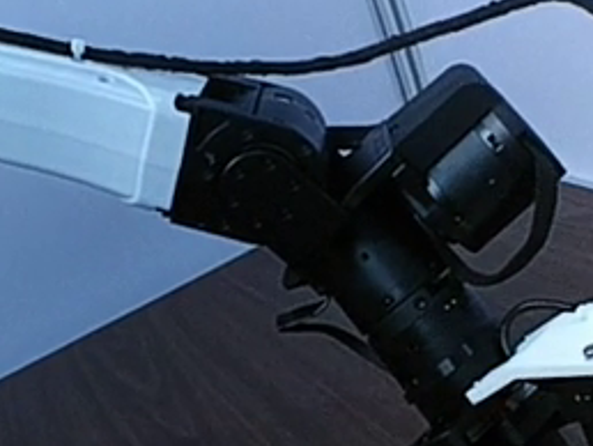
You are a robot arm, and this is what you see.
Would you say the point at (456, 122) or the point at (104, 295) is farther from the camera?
The point at (104, 295).
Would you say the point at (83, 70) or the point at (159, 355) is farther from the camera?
The point at (159, 355).
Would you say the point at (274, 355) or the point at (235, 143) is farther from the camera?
The point at (274, 355).
